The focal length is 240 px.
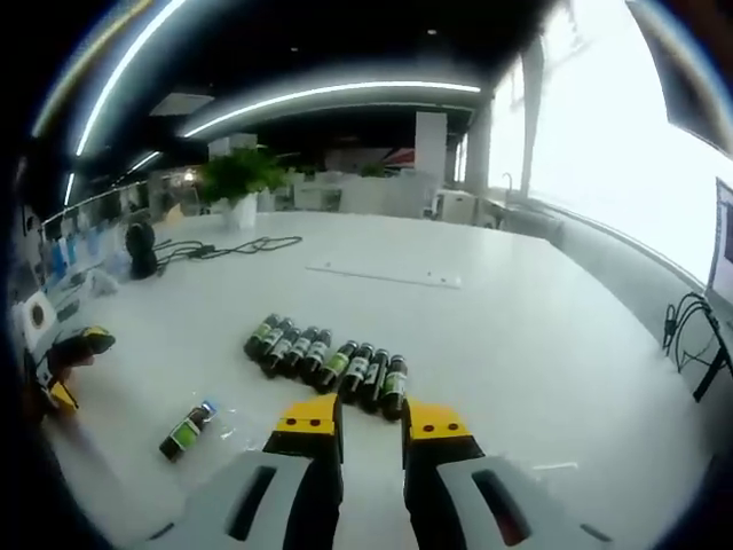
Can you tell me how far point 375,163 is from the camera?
4490 millimetres

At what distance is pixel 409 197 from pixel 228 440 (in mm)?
1256

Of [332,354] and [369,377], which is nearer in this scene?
[369,377]

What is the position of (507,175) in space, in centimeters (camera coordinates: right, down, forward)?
(144.7, -119.8, 228.2)

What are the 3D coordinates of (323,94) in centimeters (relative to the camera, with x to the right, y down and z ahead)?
(-98.5, -328.0, 323.4)

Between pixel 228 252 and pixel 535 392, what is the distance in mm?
696

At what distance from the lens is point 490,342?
277 mm

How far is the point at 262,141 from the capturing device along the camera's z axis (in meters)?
4.251

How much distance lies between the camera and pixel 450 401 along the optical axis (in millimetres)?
197

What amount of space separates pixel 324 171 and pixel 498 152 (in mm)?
3385

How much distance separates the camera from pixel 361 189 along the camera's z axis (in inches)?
49.46

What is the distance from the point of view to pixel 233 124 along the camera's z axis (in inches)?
142.24

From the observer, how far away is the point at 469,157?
392.5 centimetres

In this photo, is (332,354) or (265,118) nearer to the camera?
(332,354)

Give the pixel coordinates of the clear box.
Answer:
(229,426)

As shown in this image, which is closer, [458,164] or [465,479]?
[465,479]

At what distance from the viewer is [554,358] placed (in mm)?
239

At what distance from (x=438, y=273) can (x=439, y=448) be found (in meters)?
0.421
